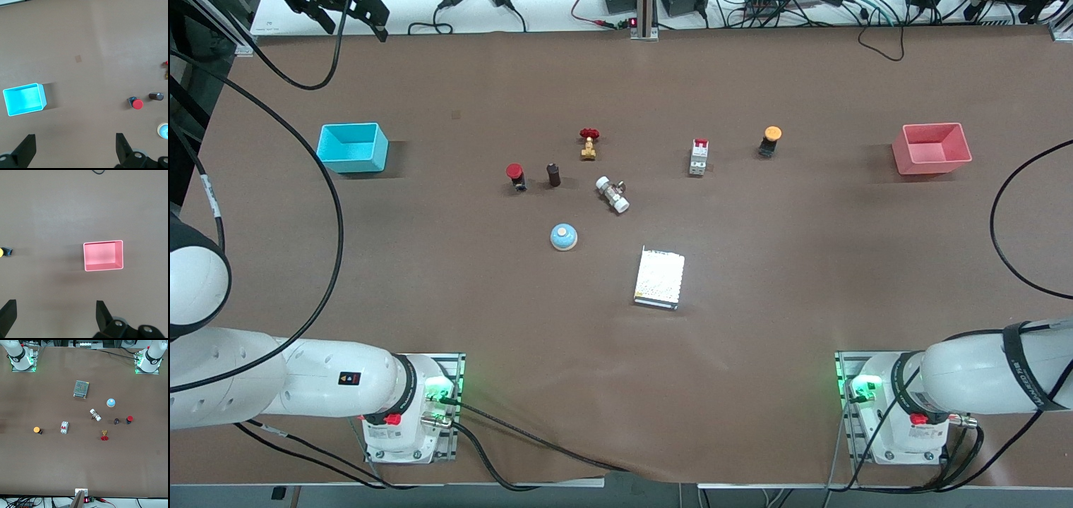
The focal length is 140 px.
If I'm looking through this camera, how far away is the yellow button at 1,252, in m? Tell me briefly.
It's about 0.504 m away.
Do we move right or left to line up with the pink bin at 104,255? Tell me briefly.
I'm going with right.
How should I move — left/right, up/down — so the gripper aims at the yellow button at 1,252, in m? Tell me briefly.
Go 0.229 m left and 0.028 m up.
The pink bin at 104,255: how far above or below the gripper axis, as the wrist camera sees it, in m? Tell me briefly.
Target offset 0.007 m up.
